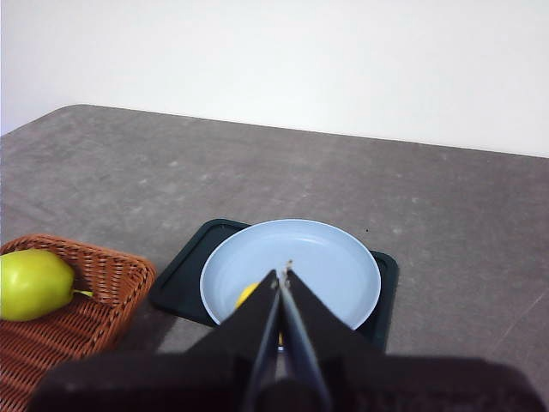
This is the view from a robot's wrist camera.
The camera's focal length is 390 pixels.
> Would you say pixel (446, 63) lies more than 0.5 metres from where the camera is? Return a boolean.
true
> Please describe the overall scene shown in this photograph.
A light blue round plate rests on a black tray on a grey surface, with a yellow object on the plate partly hidden by a dark gripper in the foreground. To the left, a reddish-brown woven basket holds a yellow-green, fruit-like item. A plain white background is visible beyond the surface.
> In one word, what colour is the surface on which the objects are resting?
Grey
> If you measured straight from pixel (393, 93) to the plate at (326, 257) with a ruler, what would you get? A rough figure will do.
0.38 metres
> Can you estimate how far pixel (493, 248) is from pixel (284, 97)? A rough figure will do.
0.47 metres
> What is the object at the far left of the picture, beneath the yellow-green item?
It is a reddish-brown woven basket.
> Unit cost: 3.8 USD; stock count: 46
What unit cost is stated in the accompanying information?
The stated unit cost is 3.8 USD.
